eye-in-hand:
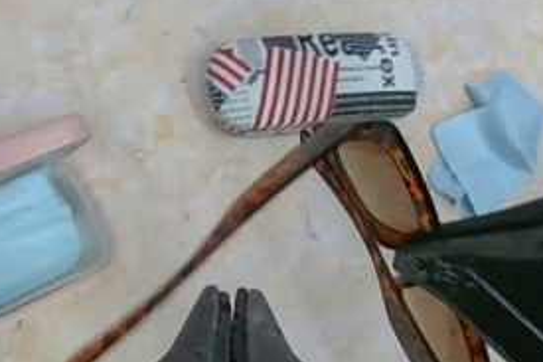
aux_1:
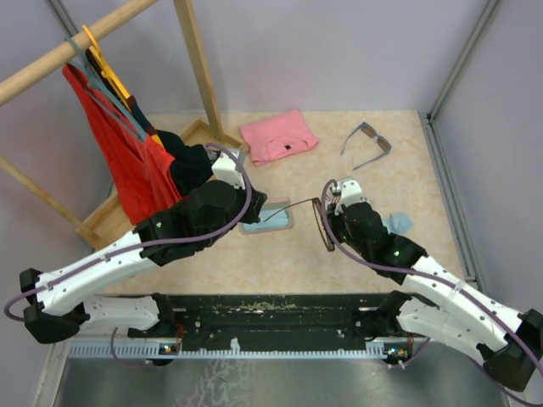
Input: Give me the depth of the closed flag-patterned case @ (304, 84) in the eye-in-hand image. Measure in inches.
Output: 19.7 inches
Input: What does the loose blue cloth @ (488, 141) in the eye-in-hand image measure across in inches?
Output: 3.1 inches
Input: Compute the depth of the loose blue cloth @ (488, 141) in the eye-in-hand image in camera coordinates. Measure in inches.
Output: 22.8 inches
